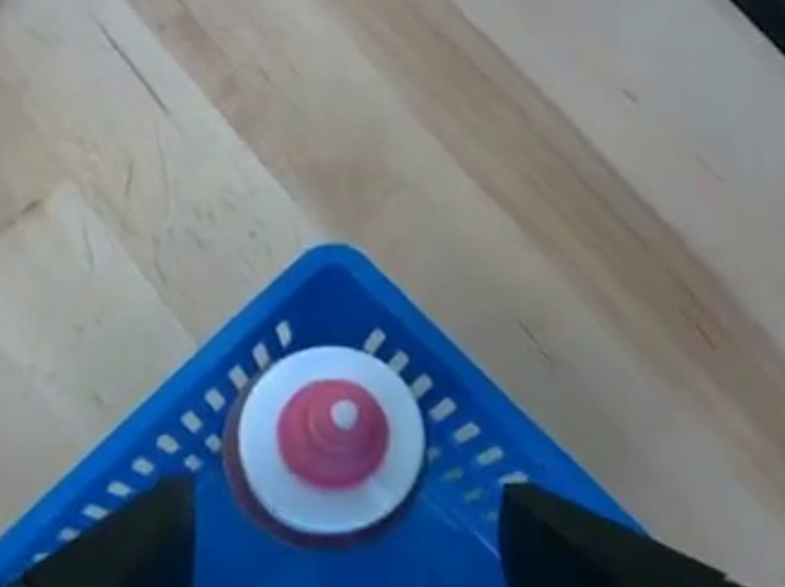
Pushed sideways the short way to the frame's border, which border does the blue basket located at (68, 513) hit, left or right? left
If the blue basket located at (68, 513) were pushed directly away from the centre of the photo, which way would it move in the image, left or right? left
